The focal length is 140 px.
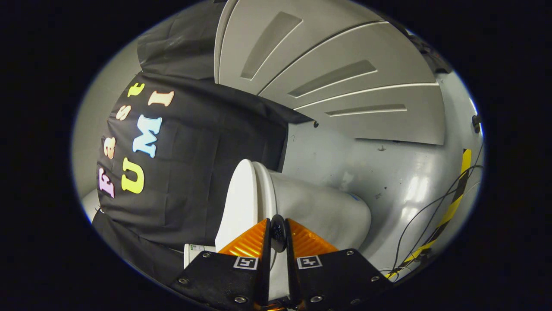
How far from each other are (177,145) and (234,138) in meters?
0.483

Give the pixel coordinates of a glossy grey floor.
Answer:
(401, 190)

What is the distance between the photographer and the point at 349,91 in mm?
196

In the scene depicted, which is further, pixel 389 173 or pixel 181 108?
pixel 181 108

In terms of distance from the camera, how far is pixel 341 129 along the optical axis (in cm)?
42.4

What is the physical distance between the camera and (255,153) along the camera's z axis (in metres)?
1.057

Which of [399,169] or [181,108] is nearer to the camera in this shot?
[399,169]

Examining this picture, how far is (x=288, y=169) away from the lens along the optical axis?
3.100 ft

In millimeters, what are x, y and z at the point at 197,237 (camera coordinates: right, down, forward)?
(-664, 703, 837)

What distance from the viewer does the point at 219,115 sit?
1.000 metres

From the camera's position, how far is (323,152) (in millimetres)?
672

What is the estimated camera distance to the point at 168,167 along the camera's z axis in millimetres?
860

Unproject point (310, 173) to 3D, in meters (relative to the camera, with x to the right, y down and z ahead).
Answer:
(0.163, 0.076, 0.735)

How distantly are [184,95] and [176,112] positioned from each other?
0.195 metres

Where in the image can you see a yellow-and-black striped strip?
(454, 204)

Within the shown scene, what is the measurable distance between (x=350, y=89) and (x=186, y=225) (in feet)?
4.259

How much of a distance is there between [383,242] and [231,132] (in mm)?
1168

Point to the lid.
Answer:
(241,198)

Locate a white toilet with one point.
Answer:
[319, 211]

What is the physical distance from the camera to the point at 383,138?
341 millimetres

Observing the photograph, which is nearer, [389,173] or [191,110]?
[389,173]
